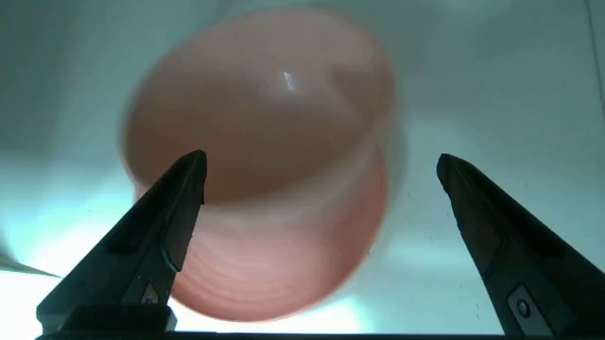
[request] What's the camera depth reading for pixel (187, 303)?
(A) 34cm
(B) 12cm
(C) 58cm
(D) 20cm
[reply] D
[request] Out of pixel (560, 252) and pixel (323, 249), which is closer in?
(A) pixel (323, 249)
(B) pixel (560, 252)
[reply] B
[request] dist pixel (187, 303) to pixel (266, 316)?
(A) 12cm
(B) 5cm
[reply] B
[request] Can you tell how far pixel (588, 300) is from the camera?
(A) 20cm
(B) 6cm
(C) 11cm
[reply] B
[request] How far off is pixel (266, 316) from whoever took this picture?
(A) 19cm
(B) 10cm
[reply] A
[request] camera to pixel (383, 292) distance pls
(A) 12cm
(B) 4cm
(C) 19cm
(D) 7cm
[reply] C
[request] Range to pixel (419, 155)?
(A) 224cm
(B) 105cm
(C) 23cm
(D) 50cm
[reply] C
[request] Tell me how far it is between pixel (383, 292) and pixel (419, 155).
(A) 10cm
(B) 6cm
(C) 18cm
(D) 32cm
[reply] A
